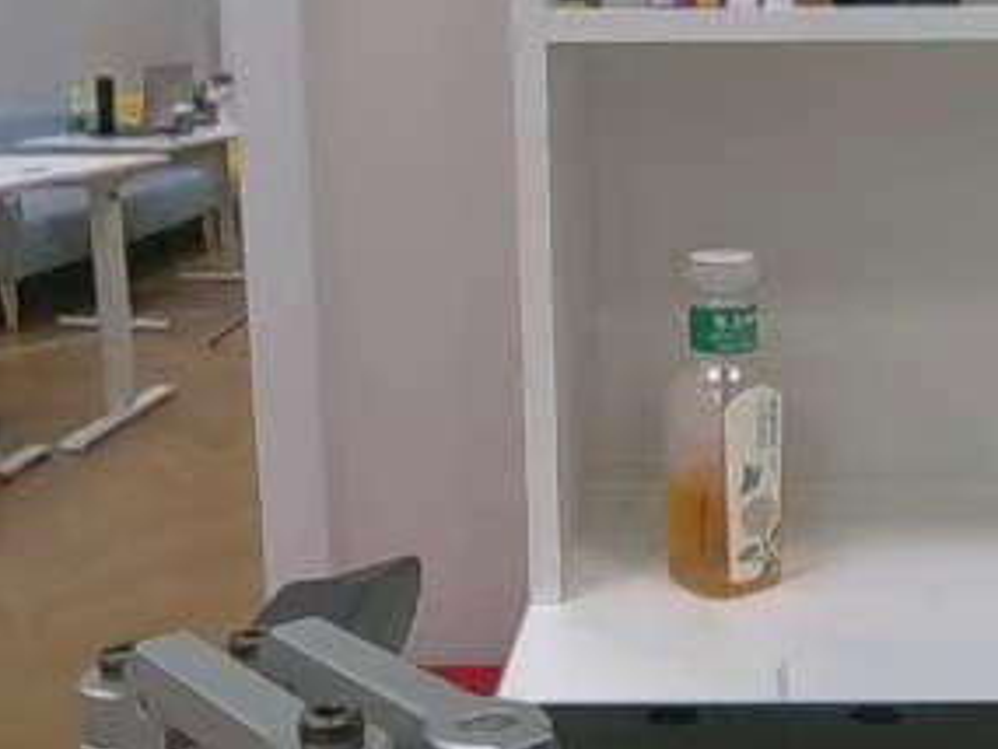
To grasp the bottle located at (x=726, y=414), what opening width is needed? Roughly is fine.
68 mm.
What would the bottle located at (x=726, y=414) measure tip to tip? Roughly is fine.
206 mm.
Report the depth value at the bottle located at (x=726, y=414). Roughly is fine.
795 mm.
